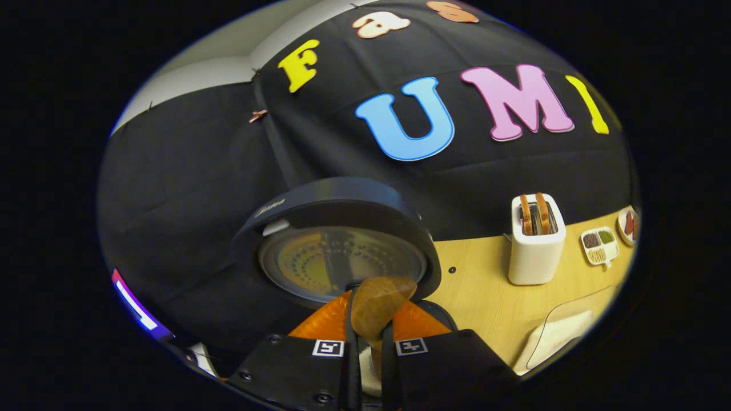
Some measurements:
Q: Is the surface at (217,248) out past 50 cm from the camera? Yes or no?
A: Yes.
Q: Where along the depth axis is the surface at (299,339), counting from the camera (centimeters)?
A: 6.1
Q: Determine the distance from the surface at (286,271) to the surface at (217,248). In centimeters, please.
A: 89.8
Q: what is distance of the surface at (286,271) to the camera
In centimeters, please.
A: 22.3
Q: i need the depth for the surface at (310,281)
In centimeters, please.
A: 23.8
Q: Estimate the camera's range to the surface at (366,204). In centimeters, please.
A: 13.0
